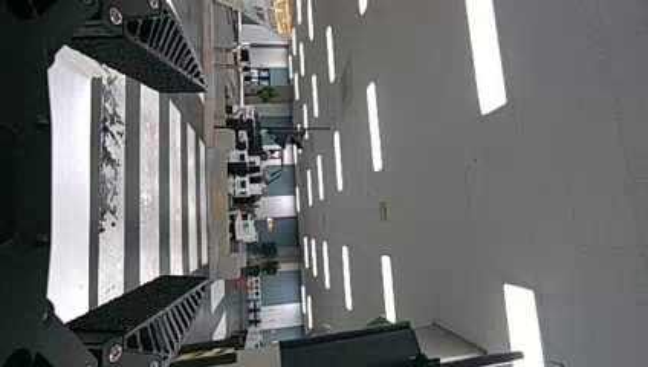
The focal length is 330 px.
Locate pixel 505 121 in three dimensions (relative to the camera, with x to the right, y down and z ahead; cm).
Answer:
(115.2, -39.7, 216.3)

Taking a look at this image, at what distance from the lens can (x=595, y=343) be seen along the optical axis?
1.614m

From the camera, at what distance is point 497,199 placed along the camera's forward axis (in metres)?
2.266

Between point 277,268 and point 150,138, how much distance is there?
8921 millimetres

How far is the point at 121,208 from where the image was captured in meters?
2.630

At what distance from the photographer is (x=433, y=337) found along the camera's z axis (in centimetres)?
287.7

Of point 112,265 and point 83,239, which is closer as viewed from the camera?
point 83,239

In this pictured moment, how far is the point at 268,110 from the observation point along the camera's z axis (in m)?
11.786

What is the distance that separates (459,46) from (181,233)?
3931mm

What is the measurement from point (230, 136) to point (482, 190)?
18.509 ft

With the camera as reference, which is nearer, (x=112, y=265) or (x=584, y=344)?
(x=584, y=344)

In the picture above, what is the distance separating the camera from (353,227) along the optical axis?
611.7 cm

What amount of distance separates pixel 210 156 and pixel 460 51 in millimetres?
5471

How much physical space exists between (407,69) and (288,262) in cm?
921.0

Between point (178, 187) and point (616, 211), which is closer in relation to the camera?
point (616, 211)

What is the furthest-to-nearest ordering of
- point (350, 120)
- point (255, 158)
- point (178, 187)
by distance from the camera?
1. point (255, 158)
2. point (350, 120)
3. point (178, 187)

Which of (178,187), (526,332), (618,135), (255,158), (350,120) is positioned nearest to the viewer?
(618,135)

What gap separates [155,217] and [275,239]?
330.44 inches

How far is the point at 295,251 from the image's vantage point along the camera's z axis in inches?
456.34

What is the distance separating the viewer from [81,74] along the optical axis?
72.7cm

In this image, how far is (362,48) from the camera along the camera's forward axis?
5.183 meters

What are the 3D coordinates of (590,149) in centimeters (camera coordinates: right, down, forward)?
(126.2, -15.9, 158.7)

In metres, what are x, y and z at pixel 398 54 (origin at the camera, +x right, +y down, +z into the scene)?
(0.804, -1.492, 3.864)
